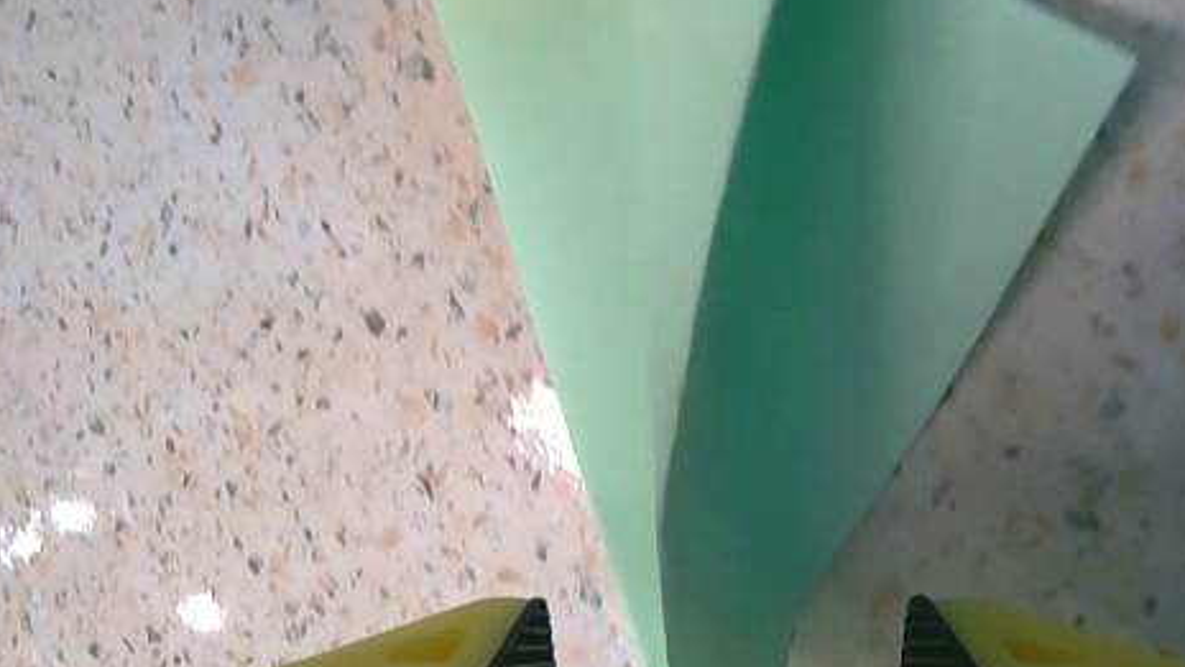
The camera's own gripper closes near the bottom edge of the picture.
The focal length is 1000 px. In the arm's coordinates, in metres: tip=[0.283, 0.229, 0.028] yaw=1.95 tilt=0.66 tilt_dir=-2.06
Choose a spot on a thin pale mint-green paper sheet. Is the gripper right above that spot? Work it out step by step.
Thin pale mint-green paper sheet: pixel (787, 131)
Spot straight below the gripper: (814, 588)
Gap right in the image ≈ -0.001 m
Gap up in the image ≈ 0.051 m
Image right, in the arm's axes = (cos(yaw), sin(yaw)) = (cos(1.95), sin(1.95)) = (-0.370, 0.929)
Image up, in the arm's axes = (-sin(yaw), cos(yaw)) = (-0.929, -0.370)
Move = gap right * image right + gap up * image up = -0.001 * (-0.370, 0.929) + 0.051 * (-0.929, -0.370) = (-0.047, -0.020) m
Goal = tip + move = (0.283, 0.229) + (-0.047, -0.020) = (0.236, 0.209) m
Length of the move = sqrt((-0.047)^2 + (-0.020)^2) = 0.051 m
Lined up (within 0.02 m)? 0.051 >= 0.02, so no
